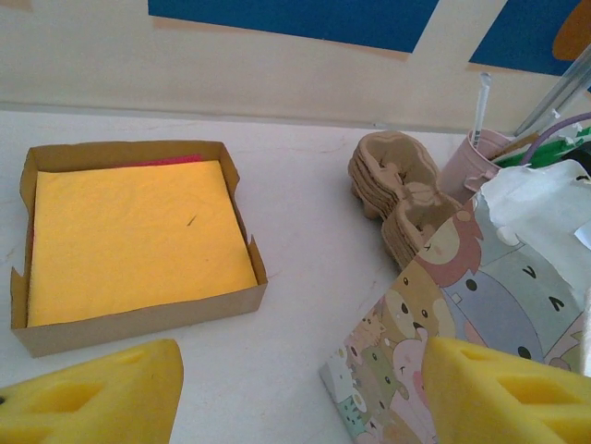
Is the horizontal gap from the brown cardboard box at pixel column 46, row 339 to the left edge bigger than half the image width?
No
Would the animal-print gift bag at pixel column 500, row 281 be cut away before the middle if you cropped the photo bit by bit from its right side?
Yes
